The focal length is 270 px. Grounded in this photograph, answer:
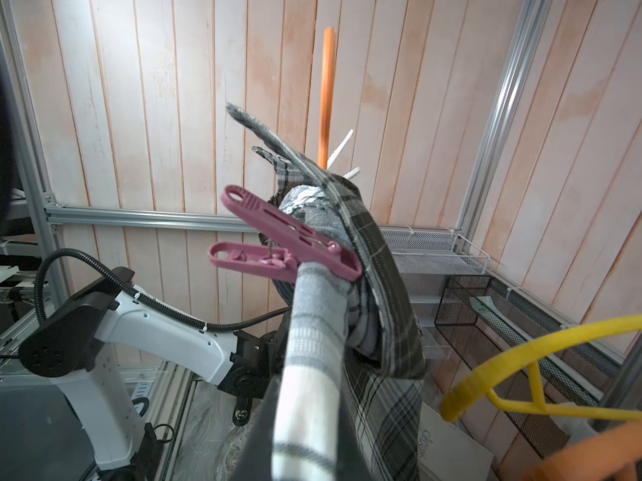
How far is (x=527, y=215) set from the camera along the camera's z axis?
24.57 inches

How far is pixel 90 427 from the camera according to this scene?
35.2cm

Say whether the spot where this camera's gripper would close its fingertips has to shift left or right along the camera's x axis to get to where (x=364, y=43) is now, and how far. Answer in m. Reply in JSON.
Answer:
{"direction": "right", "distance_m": 0.096}

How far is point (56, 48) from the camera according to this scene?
470 mm

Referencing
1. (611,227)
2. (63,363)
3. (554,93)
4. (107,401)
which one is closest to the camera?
(63,363)

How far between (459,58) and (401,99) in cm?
14.8

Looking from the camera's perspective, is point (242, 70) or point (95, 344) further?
point (242, 70)

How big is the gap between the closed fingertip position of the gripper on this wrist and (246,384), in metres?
0.322

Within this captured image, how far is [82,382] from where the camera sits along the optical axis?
0.320 m

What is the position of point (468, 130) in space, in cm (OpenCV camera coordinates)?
(36.2, -25.5, 69.1)

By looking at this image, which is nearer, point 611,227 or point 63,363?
point 63,363

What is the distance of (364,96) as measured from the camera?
2.019ft

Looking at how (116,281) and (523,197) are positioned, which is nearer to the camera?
(116,281)

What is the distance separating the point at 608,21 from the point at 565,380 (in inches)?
22.45

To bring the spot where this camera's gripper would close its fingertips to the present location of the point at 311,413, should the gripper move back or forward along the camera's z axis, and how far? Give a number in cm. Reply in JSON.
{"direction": "back", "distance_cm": 3.4}

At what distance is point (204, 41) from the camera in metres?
0.516

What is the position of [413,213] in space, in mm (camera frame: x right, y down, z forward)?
(246, -68, 747)

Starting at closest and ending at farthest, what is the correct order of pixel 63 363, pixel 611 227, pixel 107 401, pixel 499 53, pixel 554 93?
pixel 63 363 → pixel 107 401 → pixel 611 227 → pixel 554 93 → pixel 499 53

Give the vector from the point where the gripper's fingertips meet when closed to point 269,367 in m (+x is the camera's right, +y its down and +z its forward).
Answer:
(-0.072, 0.124, 0.297)

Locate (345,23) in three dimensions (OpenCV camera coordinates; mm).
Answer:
(48, -419, 555)

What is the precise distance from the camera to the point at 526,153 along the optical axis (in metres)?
0.632

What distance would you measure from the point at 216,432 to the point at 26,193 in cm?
63.9

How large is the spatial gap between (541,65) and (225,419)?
103.5 centimetres

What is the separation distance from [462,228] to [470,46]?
1.321 feet

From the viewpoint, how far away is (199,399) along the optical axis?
2.249ft

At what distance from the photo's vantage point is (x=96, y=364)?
325 mm

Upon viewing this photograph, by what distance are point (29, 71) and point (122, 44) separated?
18.3 centimetres
